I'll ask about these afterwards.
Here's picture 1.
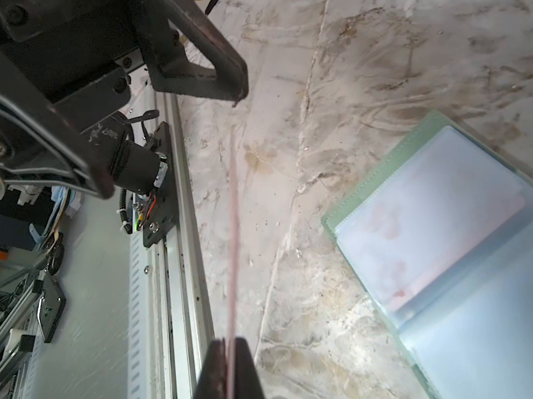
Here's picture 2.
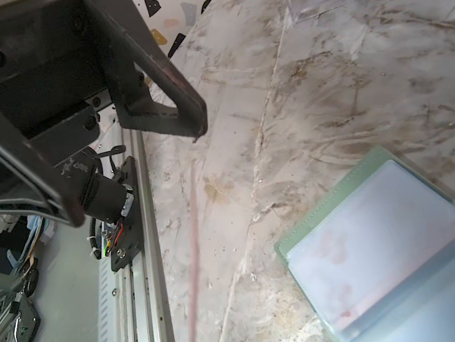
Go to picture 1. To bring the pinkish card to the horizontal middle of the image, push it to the left.
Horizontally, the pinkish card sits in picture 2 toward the right.
